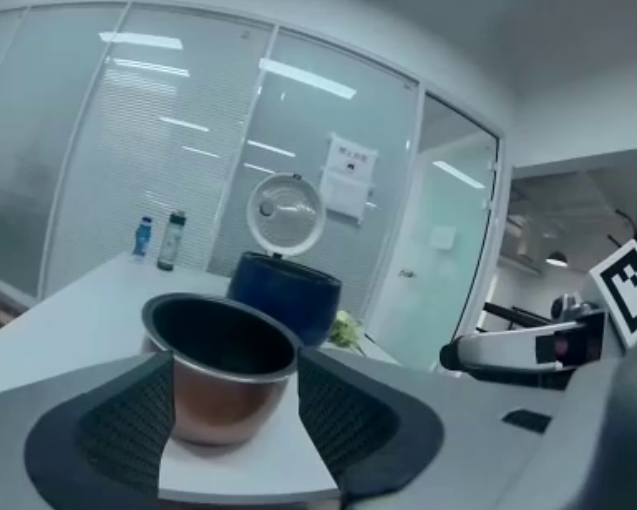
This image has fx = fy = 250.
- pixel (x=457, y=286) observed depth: 2214 mm
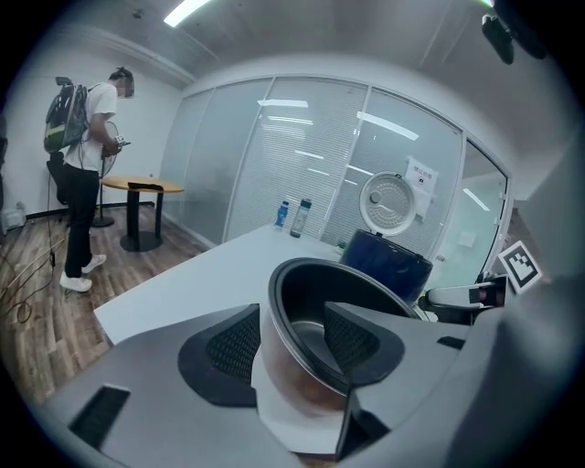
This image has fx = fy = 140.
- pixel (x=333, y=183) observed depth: 1191 mm
